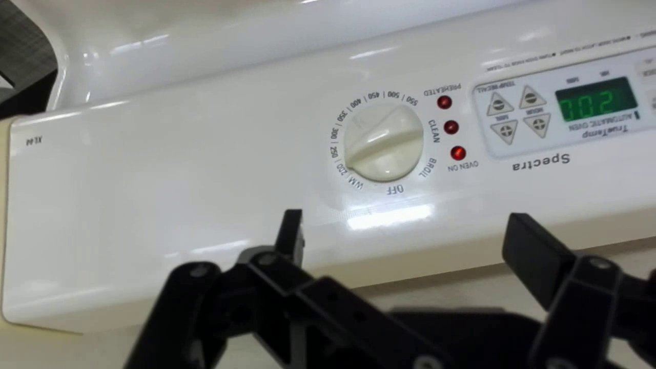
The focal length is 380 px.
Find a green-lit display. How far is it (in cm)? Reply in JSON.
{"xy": [602, 98], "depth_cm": 24.1}
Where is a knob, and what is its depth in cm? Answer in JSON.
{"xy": [383, 135], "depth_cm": 24.4}
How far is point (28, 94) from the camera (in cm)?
63.7
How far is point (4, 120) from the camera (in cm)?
29.9
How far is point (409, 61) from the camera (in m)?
0.260
